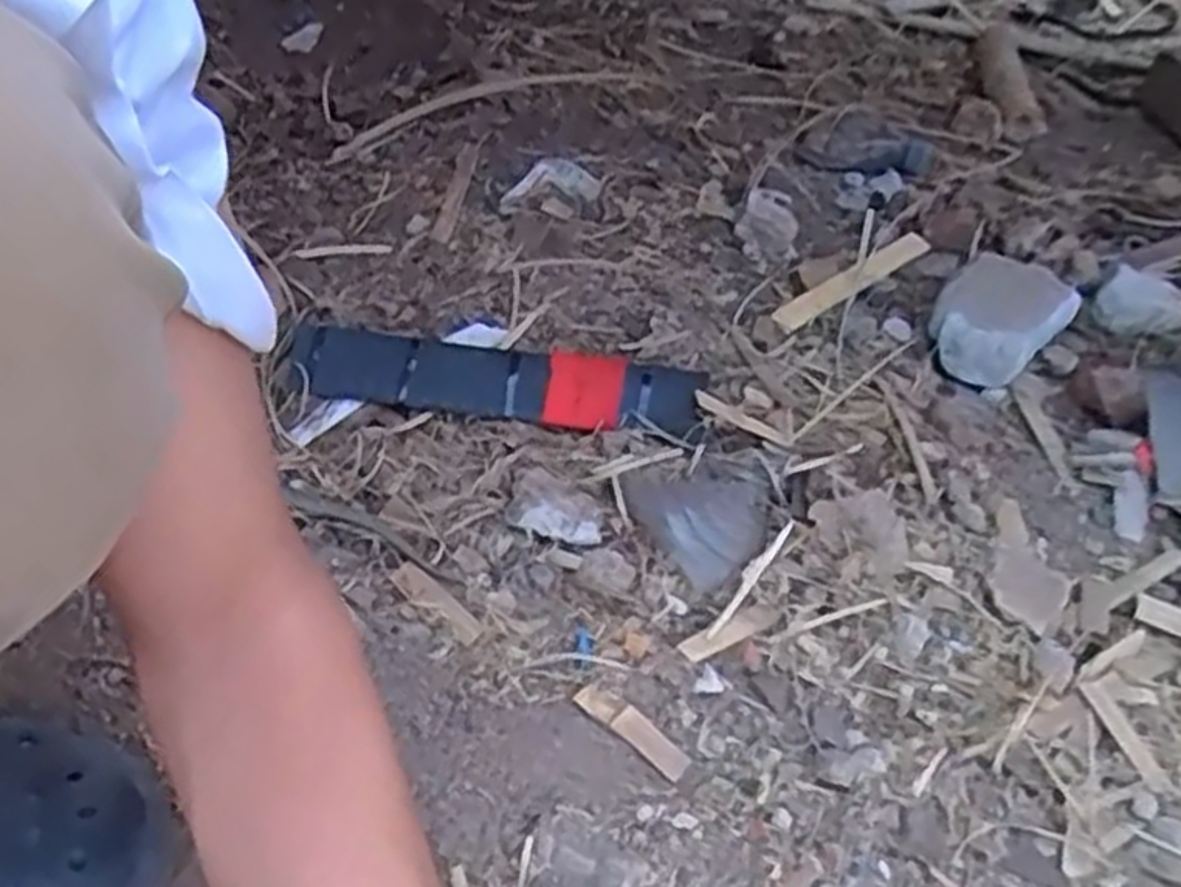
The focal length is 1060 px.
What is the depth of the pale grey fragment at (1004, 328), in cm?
81.6
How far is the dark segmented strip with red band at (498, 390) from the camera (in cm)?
74.0
